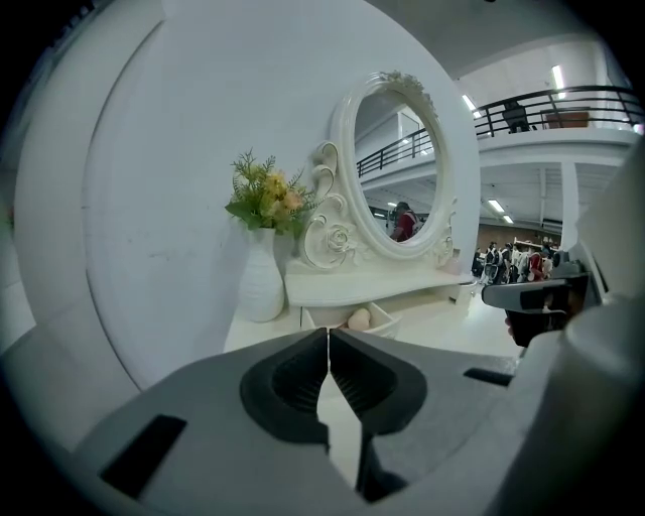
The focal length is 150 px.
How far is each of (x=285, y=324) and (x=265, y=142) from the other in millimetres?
428

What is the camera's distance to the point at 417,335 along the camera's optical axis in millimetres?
296

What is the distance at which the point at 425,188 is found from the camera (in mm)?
3416

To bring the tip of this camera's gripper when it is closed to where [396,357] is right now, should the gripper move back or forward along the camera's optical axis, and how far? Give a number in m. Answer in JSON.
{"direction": "back", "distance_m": 0.051}

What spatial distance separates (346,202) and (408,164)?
13.597ft

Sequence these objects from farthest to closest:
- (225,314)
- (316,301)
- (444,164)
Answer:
(444,164) > (225,314) > (316,301)

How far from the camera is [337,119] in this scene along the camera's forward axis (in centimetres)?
31.4

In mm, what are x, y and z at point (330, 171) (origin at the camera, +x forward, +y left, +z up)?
(330, -15, 198)

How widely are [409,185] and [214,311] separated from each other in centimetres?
462.6

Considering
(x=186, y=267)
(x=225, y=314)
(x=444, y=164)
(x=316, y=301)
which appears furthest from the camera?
(x=444, y=164)

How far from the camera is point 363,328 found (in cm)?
27.2

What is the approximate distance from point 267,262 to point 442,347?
0.415 metres

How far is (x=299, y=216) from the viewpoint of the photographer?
0.327 metres

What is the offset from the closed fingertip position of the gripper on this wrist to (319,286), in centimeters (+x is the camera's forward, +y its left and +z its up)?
(20.9, 1.6, -1.2)

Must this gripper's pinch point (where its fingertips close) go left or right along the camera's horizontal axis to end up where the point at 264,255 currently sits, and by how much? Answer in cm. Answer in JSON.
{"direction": "left", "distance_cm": 12.7}

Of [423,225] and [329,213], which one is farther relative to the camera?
[423,225]

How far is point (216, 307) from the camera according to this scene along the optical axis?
13.54 inches

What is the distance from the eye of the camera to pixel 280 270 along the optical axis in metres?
0.360

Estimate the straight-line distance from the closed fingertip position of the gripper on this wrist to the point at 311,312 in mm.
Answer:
167

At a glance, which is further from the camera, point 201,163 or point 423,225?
point 423,225

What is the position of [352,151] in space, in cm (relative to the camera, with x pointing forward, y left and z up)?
(33.4, -7.1, 26.1)

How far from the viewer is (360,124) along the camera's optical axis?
0.370 m

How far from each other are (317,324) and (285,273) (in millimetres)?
144

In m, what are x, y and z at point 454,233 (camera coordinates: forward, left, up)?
(0.575, -0.603, 0.105)

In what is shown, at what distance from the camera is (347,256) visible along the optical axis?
40.0 centimetres

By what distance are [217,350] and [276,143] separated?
0.599m

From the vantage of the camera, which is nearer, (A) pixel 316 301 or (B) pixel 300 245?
(A) pixel 316 301
